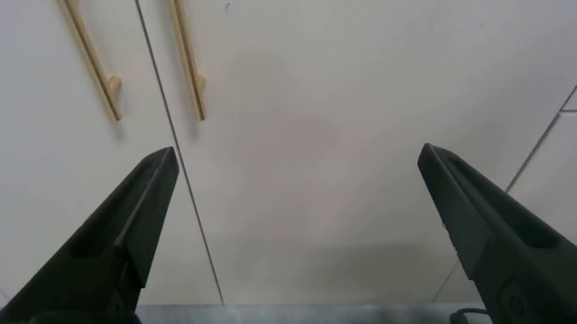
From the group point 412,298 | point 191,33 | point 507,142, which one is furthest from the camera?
point 412,298

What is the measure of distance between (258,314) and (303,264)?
312 mm

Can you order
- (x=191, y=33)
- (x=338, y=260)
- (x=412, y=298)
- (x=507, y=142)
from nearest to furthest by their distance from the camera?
1. (x=191, y=33)
2. (x=507, y=142)
3. (x=338, y=260)
4. (x=412, y=298)

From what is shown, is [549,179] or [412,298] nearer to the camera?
[549,179]

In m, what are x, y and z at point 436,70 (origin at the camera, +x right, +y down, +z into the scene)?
(0.131, -0.081, 0.292)

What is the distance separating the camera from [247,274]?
536mm

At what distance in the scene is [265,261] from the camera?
1.670 feet

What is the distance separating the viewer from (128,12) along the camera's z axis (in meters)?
0.24

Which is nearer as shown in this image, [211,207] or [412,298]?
[211,207]

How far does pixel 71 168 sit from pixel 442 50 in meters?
0.39

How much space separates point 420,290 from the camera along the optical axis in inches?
24.13

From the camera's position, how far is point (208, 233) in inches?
17.52

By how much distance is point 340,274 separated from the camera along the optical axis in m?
0.55

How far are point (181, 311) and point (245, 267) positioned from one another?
1.048 ft

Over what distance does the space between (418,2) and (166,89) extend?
0.22m

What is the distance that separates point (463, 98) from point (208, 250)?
0.38 meters

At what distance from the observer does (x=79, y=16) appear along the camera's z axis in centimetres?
23.5

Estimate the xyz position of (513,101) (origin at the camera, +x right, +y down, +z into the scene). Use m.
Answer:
(0.219, -0.059, 0.320)

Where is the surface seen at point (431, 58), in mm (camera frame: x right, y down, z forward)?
(124, -89, 283)

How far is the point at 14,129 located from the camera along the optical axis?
1.007 feet

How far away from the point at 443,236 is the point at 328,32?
36.1 cm

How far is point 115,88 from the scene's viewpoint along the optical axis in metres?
0.28
